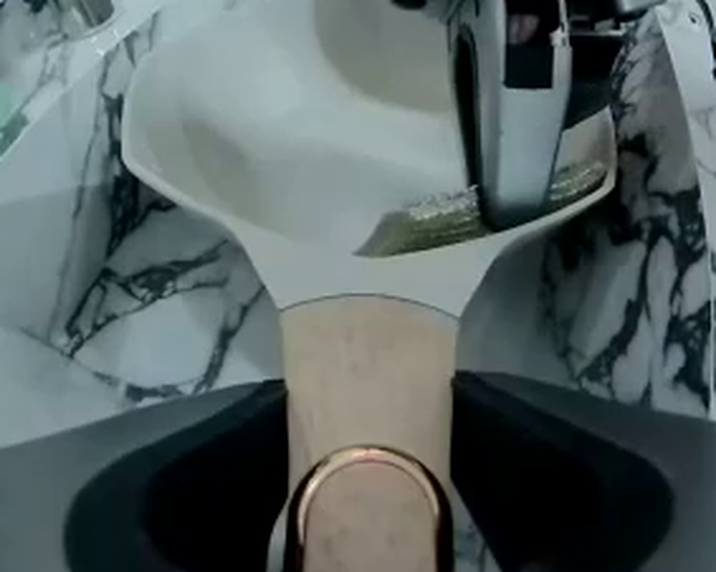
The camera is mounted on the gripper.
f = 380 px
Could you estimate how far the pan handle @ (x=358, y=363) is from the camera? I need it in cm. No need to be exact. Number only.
11
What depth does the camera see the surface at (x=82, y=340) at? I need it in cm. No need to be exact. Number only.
26
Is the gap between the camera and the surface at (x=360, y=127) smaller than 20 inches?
yes
